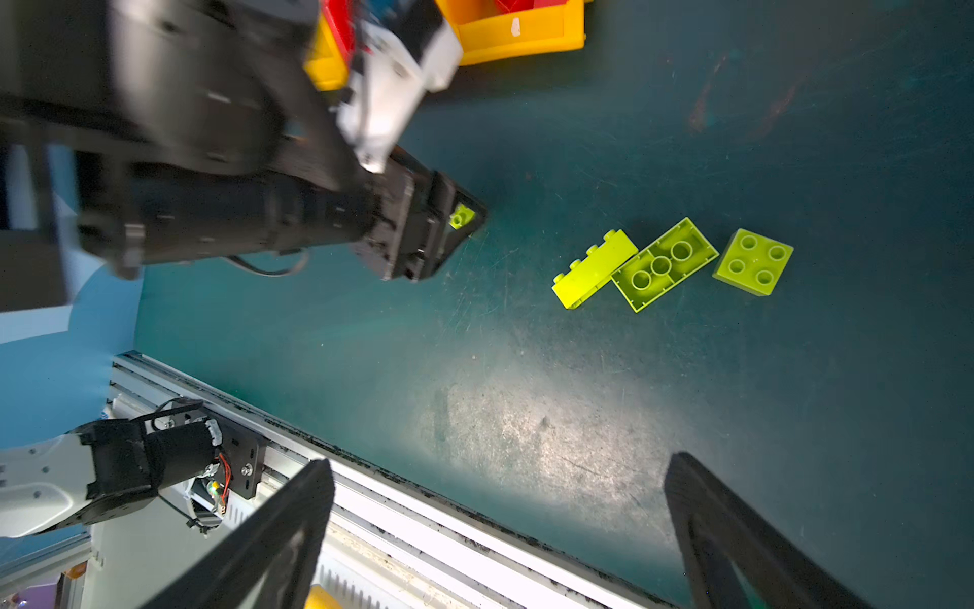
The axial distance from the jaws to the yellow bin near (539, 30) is twenty-seven centimetres.
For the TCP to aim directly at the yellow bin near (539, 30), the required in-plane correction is four centimetres right and fourteen centimetres up.
